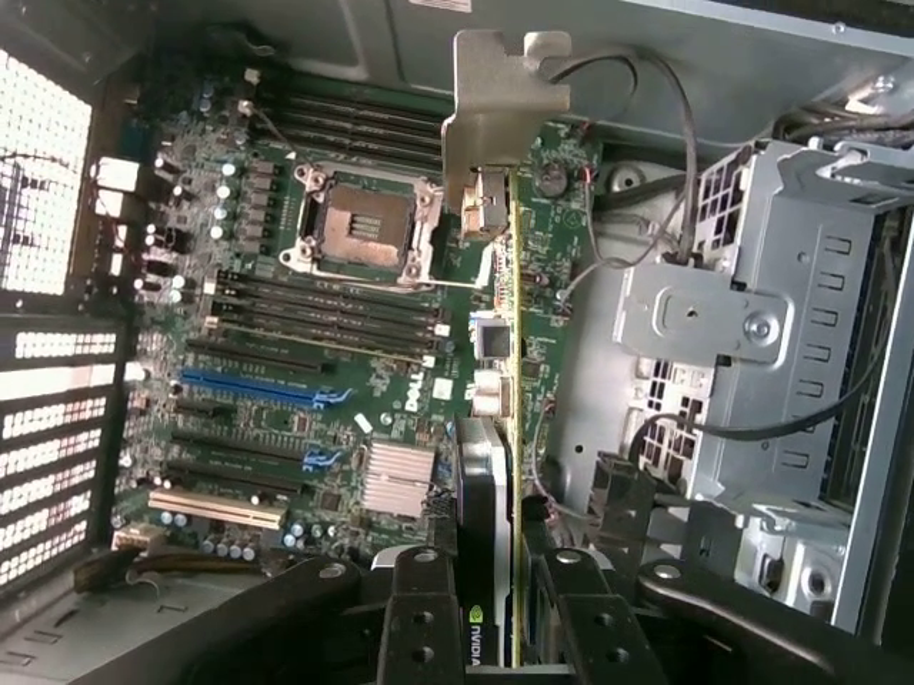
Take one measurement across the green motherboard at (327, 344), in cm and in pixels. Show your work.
Physical size: about 30.6 cm
Edges: (293, 549), (371, 89)
Apparent size = sqrt((371 - 293)^2 + (549 - 89)^2) = 467 px
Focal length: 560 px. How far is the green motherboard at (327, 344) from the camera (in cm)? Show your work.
Depth = focal length * physical size / apparent size = 560 * 30.6 / 467 = 36.7 cm
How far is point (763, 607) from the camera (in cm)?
8.9
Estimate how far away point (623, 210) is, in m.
0.386
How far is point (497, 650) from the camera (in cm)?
12.5
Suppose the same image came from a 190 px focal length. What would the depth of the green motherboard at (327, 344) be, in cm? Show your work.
Depth = focal length * physical size / apparent size = 190 * 30.6 / 467 = 12.4 cm
